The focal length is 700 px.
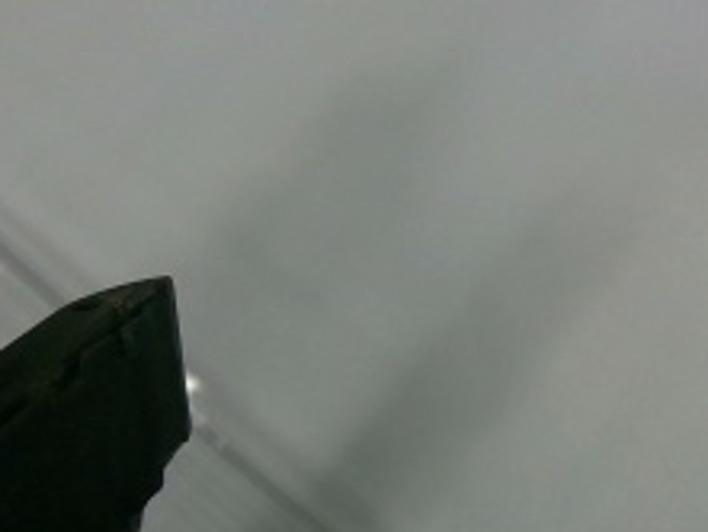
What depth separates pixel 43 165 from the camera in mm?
288

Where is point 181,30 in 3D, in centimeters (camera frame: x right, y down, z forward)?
(-6.8, -9.5, 29.8)

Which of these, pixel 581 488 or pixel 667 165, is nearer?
pixel 581 488

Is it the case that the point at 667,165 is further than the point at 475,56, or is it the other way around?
the point at 475,56

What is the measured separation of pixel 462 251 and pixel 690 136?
10.3 cm

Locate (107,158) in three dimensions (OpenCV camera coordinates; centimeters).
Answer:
(-9.3, -4.1, 28.6)

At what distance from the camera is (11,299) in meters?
0.274

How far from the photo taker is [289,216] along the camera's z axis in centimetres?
27.1

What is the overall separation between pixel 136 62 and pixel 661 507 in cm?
26.2

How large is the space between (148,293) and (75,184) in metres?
0.216

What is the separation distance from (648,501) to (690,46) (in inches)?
7.18

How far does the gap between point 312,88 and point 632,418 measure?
0.177 metres

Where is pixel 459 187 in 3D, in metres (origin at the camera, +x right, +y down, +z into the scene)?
(0.041, -0.030, 0.266)

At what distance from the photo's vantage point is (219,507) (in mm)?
244

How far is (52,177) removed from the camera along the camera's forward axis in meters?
0.286

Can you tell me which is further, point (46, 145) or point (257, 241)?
point (46, 145)

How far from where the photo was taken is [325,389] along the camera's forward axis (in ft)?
0.824

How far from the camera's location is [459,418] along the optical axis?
0.242m

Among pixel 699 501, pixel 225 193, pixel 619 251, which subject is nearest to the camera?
pixel 699 501

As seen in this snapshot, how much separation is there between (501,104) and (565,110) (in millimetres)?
26

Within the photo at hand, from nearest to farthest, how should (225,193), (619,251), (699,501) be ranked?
1. (699,501)
2. (619,251)
3. (225,193)

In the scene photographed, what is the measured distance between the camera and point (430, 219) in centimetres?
26.4

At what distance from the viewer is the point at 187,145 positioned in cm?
28.4
